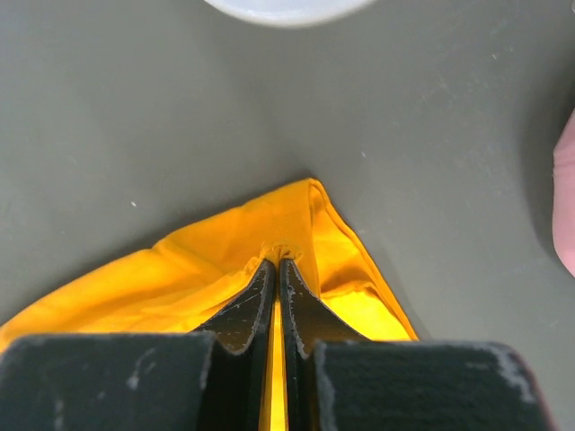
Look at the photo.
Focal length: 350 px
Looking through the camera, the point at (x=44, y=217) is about 24.8 cm away.
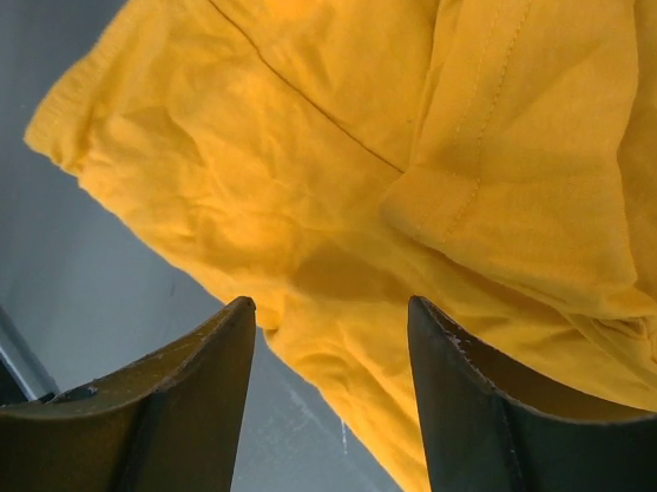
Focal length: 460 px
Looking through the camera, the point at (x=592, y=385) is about 13.8 cm away.
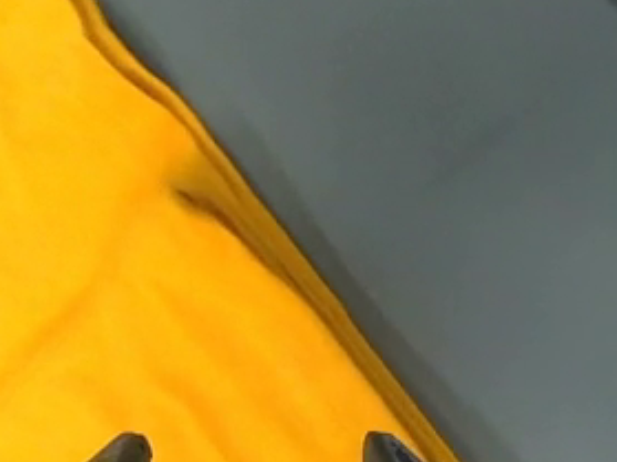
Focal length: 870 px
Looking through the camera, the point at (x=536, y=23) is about 18.6 cm away.
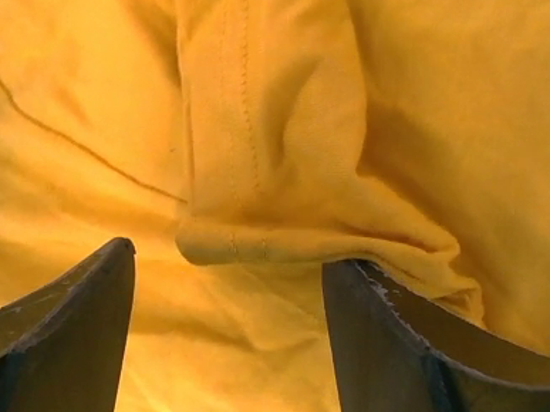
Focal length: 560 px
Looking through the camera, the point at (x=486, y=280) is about 13.9 cm away.
